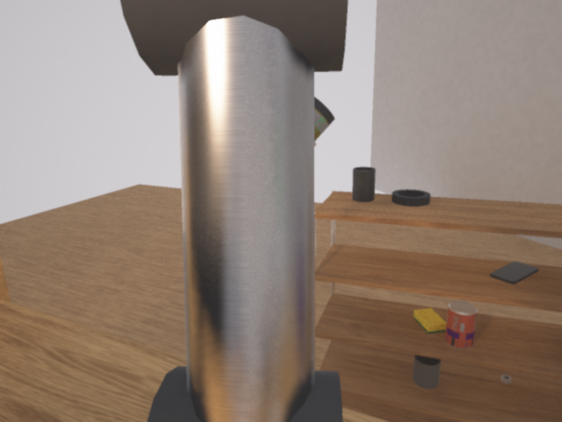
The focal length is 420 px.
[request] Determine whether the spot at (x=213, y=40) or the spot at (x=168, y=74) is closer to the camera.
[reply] The spot at (x=213, y=40).
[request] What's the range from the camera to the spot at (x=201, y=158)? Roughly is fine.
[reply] About 0.23 metres.
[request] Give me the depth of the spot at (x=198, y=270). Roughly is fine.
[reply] About 0.24 metres.
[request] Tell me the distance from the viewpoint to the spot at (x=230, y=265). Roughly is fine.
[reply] About 0.23 metres.
